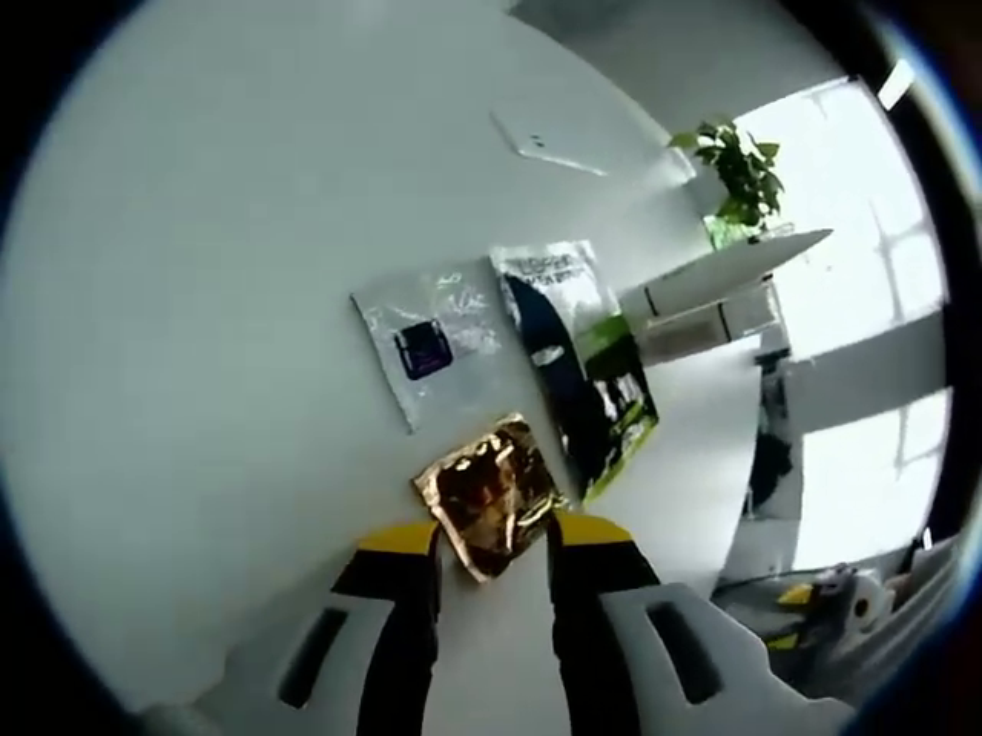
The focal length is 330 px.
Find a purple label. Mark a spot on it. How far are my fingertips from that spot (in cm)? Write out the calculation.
Where the fingertips would meet: at (490, 493), depth ≈ 12.4 cm
Purple label: at (430, 345), depth ≈ 14.0 cm
Ahead = object depth - fingertip depth = 14.0 - 12.4 = 1.6 cm
Right of the fingertips ≈ -2.6 cm
Down from the fingertips ≈ -6.0 cm
Total distance = sqrt(ahead^2 + right^2 + down^2) = sqrt(1.6^2 + (-2.6)^2 + (-6.0)^2) = 6.7 cm
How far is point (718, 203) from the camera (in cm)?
70.0
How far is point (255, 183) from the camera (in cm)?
10.0
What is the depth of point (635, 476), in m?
0.218
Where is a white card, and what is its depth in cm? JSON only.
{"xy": [545, 138], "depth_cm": 26.2}
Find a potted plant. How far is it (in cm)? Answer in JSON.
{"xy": [740, 169], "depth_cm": 61.2}
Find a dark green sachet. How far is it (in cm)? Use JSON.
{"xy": [582, 368], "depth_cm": 19.1}
